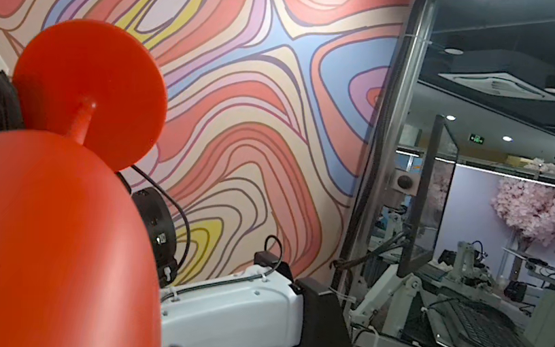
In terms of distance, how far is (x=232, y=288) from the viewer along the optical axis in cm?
43.0

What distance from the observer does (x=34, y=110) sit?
189mm

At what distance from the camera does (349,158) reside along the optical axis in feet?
2.98

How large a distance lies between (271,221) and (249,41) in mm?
295

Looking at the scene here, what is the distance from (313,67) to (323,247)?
306 mm

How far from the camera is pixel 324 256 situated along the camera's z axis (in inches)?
36.08

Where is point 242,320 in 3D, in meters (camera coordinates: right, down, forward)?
(-0.034, 0.115, 0.408)

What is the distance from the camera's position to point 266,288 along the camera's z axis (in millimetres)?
443

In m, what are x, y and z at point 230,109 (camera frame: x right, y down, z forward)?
(-0.081, -0.101, 0.766)

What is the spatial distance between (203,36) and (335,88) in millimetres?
264

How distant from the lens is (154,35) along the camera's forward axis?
67.7cm

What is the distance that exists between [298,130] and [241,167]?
12.1 centimetres

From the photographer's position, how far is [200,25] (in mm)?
712

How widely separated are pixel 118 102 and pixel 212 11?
0.57m

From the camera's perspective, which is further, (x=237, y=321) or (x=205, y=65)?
(x=205, y=65)

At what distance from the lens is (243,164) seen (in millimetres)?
798

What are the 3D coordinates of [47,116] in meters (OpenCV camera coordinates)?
(-0.104, -0.024, 0.190)

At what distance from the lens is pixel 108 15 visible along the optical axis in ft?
2.09

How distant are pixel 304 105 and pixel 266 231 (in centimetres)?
21.6
